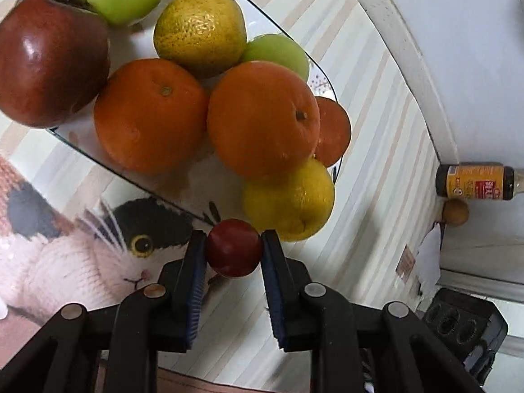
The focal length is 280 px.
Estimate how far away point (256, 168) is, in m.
0.133
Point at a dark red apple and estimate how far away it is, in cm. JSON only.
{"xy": [47, 60], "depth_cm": 8.2}
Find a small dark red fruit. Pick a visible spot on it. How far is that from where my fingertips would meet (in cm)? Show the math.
Where the fingertips would meet: pixel (230, 237), depth ≈ 13.1 cm
Small dark red fruit: pixel (234, 248), depth ≈ 11.0 cm
Forward = object depth − fingertip depth = 11.0 − 13.1 = -2.1 cm
Right of the fingertips ≈ 0.2 cm
Down from the fingertips ≈ -0.1 cm
Distance = √(forward² + right² + down²) = √((-2.1)² + 0.2² + (-0.1)²) = 2.1 cm
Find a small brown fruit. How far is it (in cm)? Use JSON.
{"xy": [455, 213], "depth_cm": 44.1}
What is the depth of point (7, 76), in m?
0.078
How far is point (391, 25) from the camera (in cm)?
30.7
